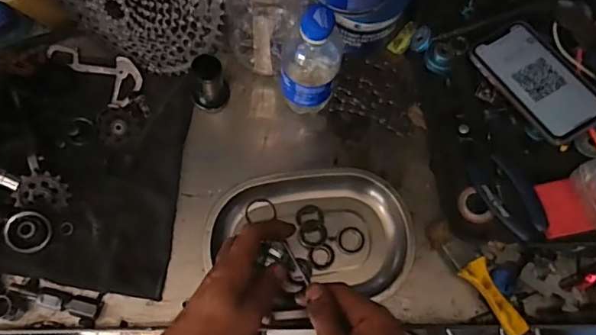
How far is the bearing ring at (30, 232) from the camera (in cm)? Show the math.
Edge pixels: (2, 232), (52, 232)
Actual span: about 5.4 cm
Apparent span = 52 - 2 = 50 px
Focal length: about 500 px
Distance from the camera = focal length * actual span / apparent span = 500 * 5.4 / 50 = 54.0 cm
